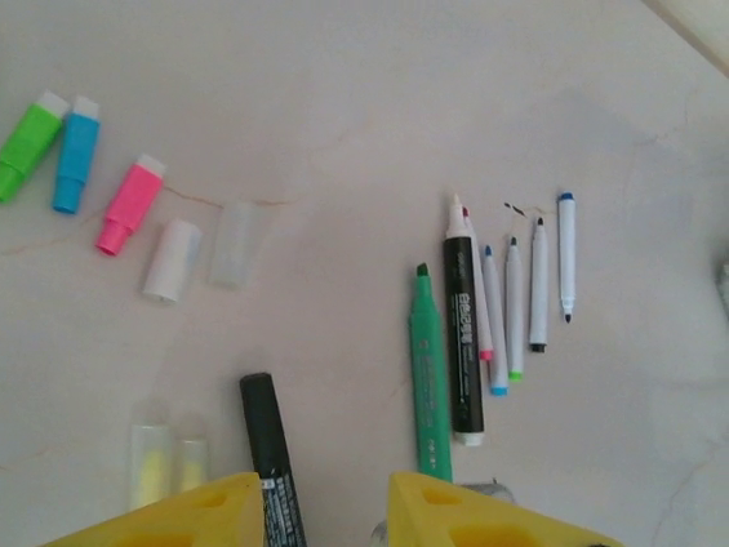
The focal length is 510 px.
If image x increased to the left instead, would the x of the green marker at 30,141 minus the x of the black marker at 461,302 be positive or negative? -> Positive.
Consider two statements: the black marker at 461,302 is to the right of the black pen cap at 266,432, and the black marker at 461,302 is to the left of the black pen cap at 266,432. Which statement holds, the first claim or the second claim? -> The first claim.
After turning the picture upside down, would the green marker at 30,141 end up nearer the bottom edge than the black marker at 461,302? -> Yes.
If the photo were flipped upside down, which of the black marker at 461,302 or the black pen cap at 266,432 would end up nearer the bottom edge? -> The black marker.
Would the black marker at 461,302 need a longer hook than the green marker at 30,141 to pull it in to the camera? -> Yes.
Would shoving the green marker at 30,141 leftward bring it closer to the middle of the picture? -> No.
